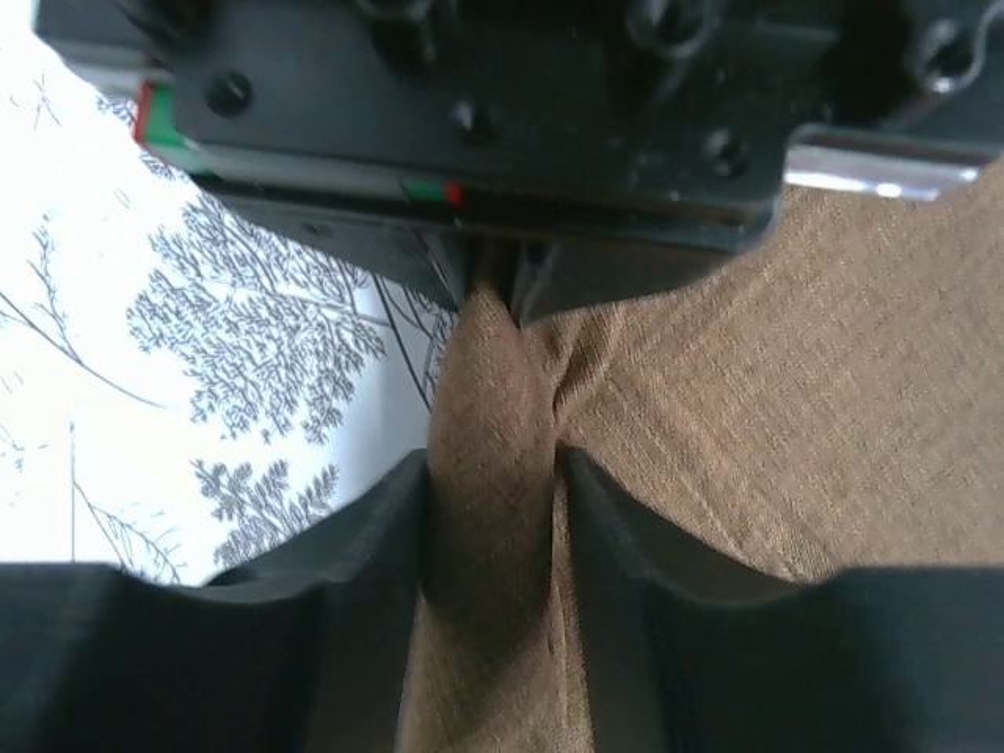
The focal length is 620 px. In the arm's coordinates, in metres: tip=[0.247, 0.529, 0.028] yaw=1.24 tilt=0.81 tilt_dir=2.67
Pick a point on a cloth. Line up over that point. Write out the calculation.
Cloth: at (494, 518)
Where the gripper would land: (496, 462)
Gap right in the image ≈ -0.002 m
Gap up in the image ≈ -0.008 m
Image right, in the arm's axes = (cos(yaw), sin(yaw)) = (cos(1.24), sin(1.24)) = (0.325, 0.946)
Image up, in the arm's axes = (-sin(yaw), cos(yaw)) = (-0.946, 0.325)
Move = gap right × image right + gap up × image up = -0.002 × (0.325, 0.946) + (-0.008) × (-0.946, 0.325) = (0.007, -0.004) m
New position = tip + move = (0.247, 0.529) + (0.007, -0.004) = (0.254, 0.525) m
Length of the move = √(0.007² + (-0.004)²) = 0.008 m
Lined up before moving (within 0.02 m)? 0.008 < 0.02, so yes
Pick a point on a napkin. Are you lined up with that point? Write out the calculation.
Napkin: at (785, 392)
Where the gripper would land: (496, 462)
Gap right in the image ≈ 0.079 m
Gap up in the image ≈ 0.016 m
Image right, in the arm's axes = (cos(yaw), sin(yaw)) = (cos(1.24), sin(1.24)) = (0.325, 0.946)
Image up, in the arm's axes = (-sin(yaw), cos(yaw)) = (-0.946, 0.325)
Move = gap right × image right + gap up × image up = 0.079 × (0.325, 0.946) + 0.016 × (-0.946, 0.325) = (0.011, 0.080) m
New position = tip + move = (0.247, 0.529) + (0.011, 0.080) = (0.258, 0.609) m
Length of the move = √(0.011² + 0.080²) = 0.081 m
Lined up (within 0.02 m)? 0.081 ≥ 0.02, so no
